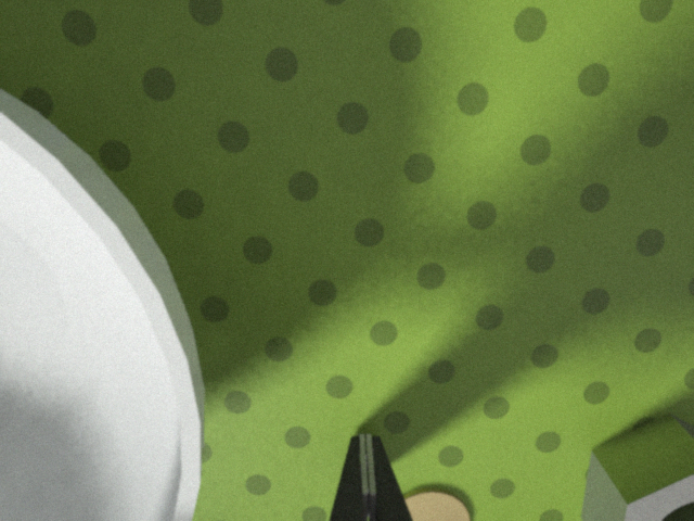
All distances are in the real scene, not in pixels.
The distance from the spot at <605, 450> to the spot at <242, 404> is 10 centimetres.
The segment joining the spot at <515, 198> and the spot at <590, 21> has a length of 4 centimetres.
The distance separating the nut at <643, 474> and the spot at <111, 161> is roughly 14 centimetres.
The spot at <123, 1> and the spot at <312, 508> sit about 13 centimetres from each other.
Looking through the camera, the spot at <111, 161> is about 13 centimetres away.
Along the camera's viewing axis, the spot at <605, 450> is 16 centimetres out.
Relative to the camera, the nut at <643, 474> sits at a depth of 14 centimetres.
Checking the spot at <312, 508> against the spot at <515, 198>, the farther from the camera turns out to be the spot at <312, 508>.
